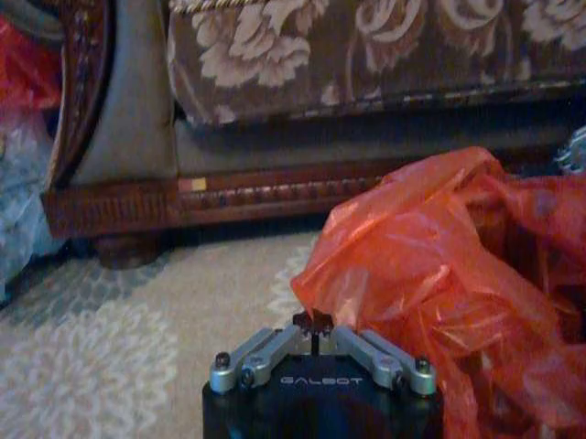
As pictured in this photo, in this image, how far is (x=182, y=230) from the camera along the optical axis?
2.710ft

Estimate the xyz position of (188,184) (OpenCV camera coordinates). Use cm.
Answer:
(-23.5, -6.2, 64.0)

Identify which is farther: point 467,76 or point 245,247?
point 245,247

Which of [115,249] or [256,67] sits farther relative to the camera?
[115,249]

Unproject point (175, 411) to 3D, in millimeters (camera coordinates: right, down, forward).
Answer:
(-177, 204, 428)

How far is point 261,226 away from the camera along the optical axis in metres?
0.835

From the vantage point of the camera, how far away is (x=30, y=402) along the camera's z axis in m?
0.441

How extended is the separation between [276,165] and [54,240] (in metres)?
0.505

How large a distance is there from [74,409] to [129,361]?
0.083 meters

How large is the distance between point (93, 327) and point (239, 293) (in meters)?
0.272

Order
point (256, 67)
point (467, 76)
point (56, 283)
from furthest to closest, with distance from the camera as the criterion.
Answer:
point (56, 283) → point (467, 76) → point (256, 67)

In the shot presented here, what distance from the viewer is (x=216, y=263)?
70.8 centimetres

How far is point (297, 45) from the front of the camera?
1.714 feet

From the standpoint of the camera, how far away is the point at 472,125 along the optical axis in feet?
2.327

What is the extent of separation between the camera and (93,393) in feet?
1.476

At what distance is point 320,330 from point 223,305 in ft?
1.512

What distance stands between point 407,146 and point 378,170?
0.081 meters

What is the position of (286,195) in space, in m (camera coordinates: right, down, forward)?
(-0.027, -0.047, 0.681)

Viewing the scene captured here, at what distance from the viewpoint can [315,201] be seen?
0.697 meters

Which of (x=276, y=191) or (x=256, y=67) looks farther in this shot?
(x=276, y=191)

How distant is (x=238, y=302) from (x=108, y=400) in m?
0.241

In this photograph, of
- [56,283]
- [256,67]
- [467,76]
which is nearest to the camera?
[256,67]

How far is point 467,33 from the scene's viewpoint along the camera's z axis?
561mm
